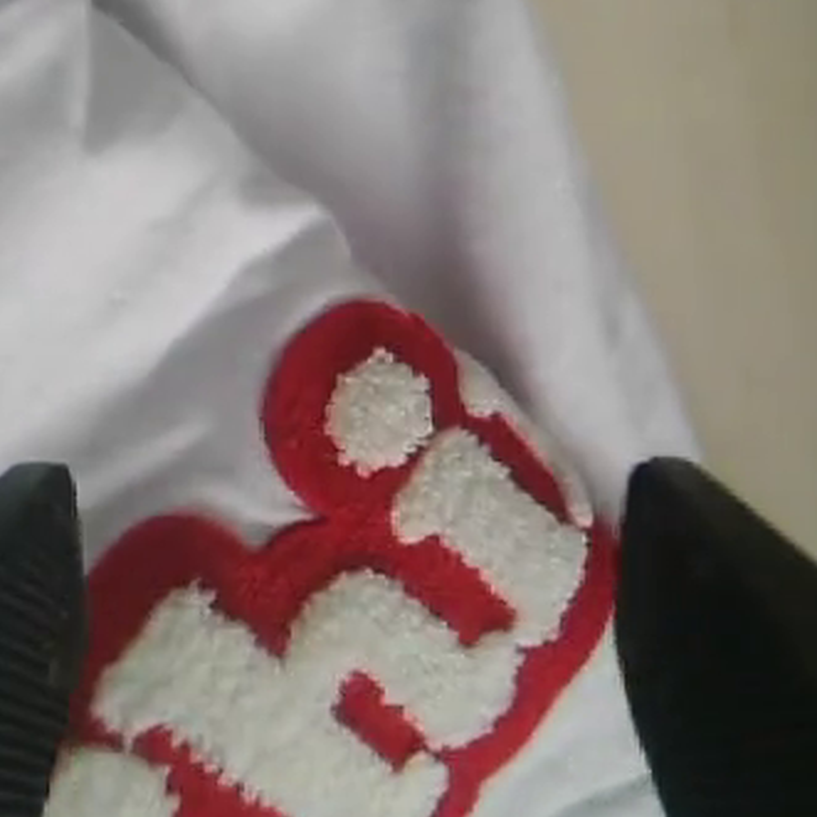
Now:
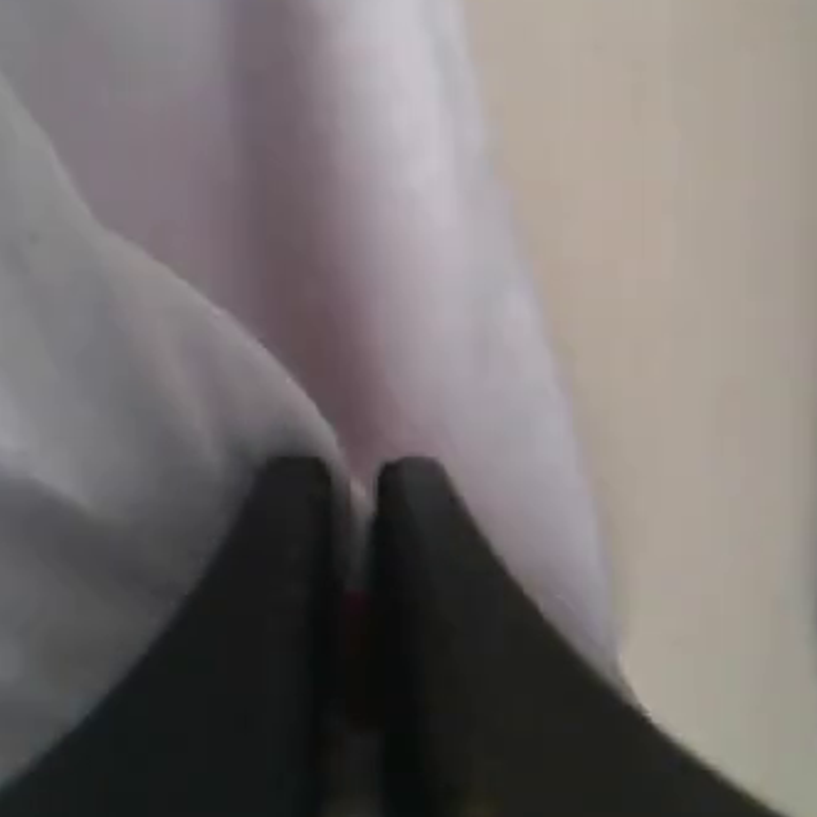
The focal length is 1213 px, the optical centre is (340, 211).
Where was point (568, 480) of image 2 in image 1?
hidden
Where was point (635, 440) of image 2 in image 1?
[755, 467]
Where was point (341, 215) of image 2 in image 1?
[535, 268]
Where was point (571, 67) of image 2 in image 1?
[682, 166]
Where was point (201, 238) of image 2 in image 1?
[440, 284]
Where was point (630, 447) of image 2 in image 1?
[752, 473]
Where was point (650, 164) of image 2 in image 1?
[745, 240]
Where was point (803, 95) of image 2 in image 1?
out of view
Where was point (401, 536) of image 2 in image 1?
on the gripper
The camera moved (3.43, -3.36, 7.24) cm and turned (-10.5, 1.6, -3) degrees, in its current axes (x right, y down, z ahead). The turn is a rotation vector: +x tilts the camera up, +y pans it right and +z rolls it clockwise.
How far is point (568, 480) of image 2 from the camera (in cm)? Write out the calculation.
In image 1: hidden, so can't triangulate
Depth by eye ≈ 22.7 cm
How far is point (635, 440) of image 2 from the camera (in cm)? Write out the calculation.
In image 1: (755, 467)
Lens distortion: small
Corrected for the turn = (755, 467) rotated by (10.5, -1.6, 3) degrees = (701, 260)
Shift in y = 260 - 440 = -180 px
Pixels from centre = 260 - 211 = 49 px
Depth = (focal length * move down - pixels from centre * move ahead) / shift = (1213 * (-3.36) - 49 * 7.24) / (-180) = (-4075.68 - 354.76) / (-180) = -4430.44 / (-180) = 24.6 cm
